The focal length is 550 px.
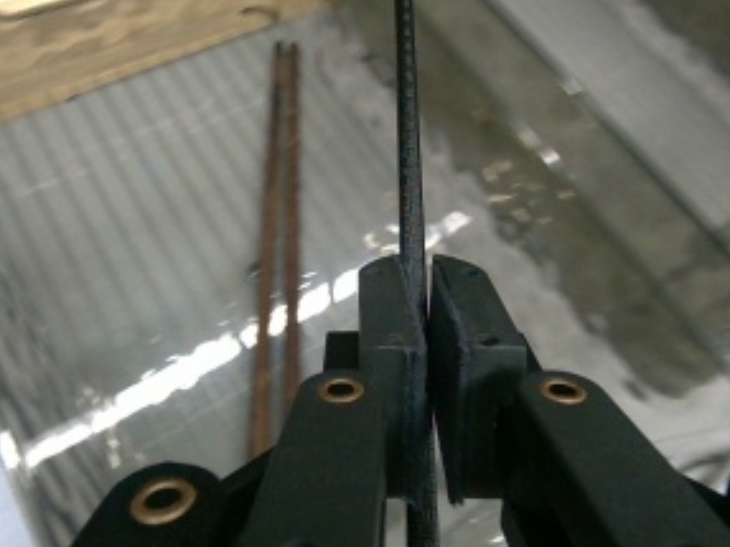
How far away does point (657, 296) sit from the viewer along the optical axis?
0.189 meters

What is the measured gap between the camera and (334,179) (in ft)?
0.774

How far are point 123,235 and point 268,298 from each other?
2.41 inches

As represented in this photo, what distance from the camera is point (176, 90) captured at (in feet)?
0.792

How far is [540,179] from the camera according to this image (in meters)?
0.210

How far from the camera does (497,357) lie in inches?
2.99

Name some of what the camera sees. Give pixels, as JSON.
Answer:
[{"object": "black chopstick", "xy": [408, 115]}]

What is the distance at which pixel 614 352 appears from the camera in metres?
0.223

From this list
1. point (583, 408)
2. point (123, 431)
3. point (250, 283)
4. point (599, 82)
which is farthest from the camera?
point (599, 82)

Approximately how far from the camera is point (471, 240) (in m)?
0.234

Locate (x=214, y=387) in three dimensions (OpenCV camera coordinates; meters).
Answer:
(-0.053, 0.040, 0.195)

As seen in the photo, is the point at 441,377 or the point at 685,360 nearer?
the point at 441,377

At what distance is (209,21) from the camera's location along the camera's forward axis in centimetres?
25.6

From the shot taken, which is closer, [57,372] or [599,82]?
[57,372]

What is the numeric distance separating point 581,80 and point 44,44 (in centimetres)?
25.1

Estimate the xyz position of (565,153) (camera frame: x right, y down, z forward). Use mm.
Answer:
(71, -42, 193)

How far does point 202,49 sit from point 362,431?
0.236m

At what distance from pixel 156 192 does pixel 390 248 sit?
97mm
